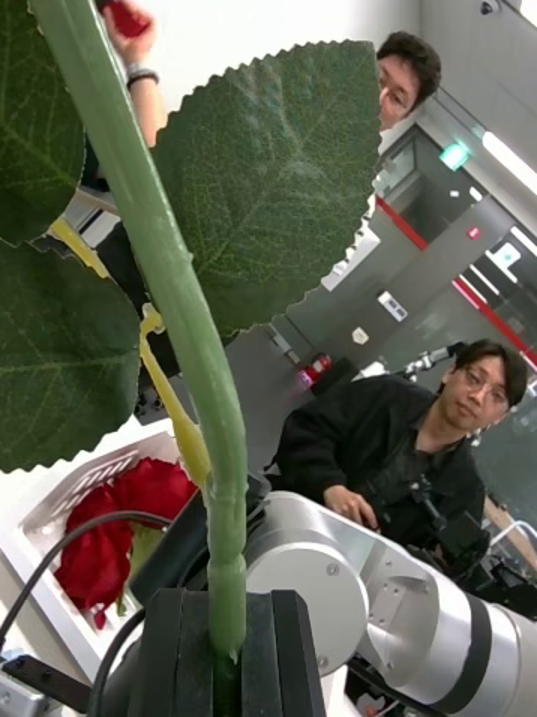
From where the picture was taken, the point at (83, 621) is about 54 cm away.
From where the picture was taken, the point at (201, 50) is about 289 cm away.
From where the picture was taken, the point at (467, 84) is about 446 cm away.
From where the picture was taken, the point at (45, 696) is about 35 cm away.
